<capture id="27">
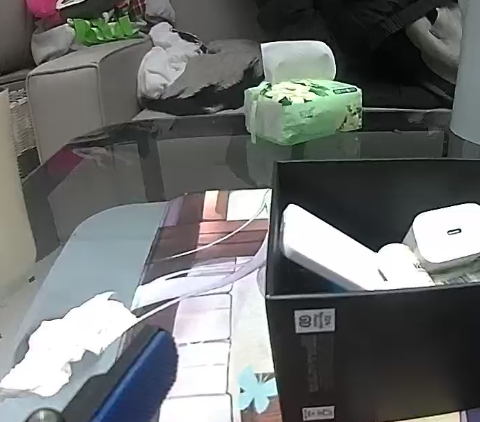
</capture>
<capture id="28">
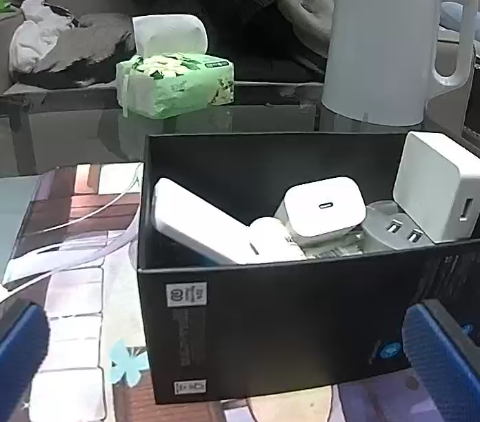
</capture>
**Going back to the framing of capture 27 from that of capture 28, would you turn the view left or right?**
left

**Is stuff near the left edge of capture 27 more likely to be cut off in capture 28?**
yes

